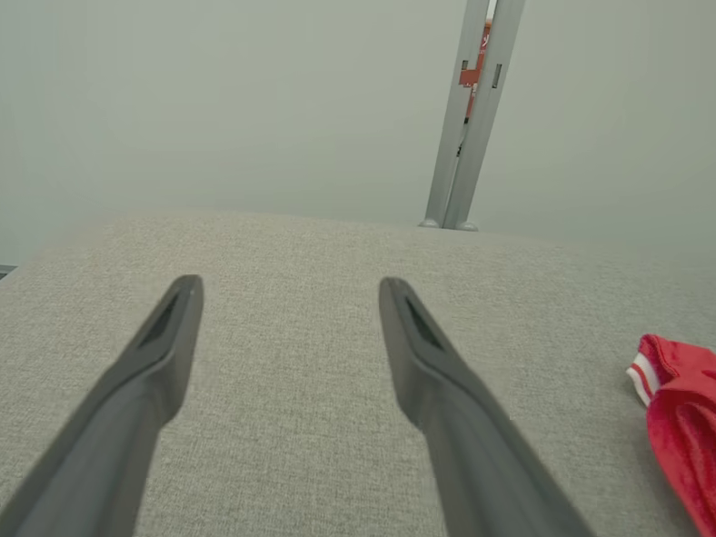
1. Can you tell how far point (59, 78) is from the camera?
Maybe 659 millimeters.
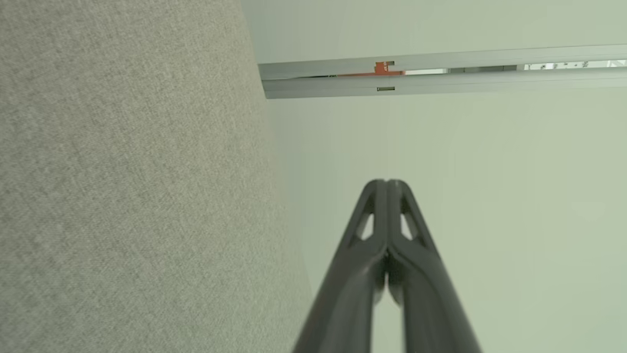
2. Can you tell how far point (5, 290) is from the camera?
Maybe 155 millimeters.
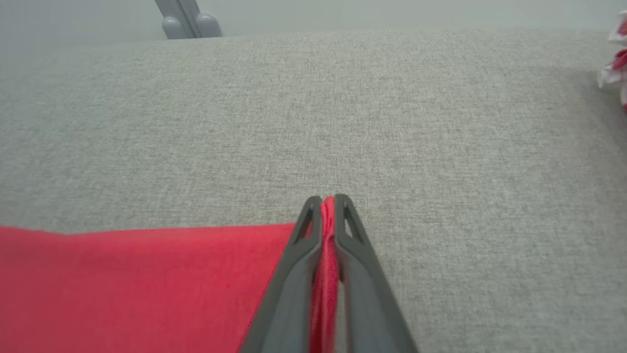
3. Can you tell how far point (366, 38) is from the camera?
Maybe 205 millimeters.
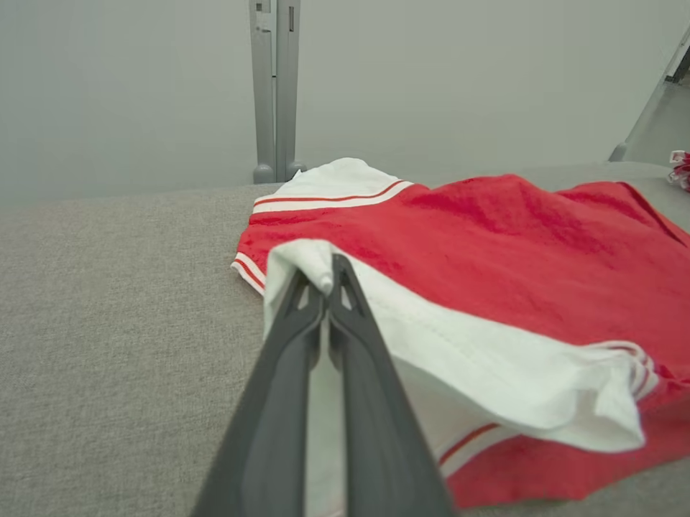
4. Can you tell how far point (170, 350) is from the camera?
Maybe 189 millimeters.
